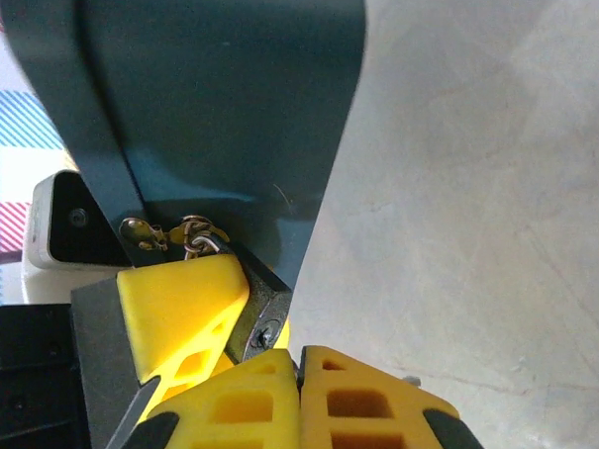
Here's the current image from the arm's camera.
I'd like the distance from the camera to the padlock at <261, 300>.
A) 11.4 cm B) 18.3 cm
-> A)
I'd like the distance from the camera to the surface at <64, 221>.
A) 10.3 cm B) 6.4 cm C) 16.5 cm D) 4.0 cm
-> C)
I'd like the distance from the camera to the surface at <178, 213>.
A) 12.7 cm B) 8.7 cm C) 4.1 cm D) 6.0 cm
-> A)
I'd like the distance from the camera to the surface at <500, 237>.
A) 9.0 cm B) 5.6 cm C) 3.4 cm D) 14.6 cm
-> D)
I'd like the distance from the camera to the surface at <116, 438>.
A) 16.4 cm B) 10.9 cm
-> B)
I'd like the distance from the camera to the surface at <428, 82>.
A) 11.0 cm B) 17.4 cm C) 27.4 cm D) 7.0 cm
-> B)
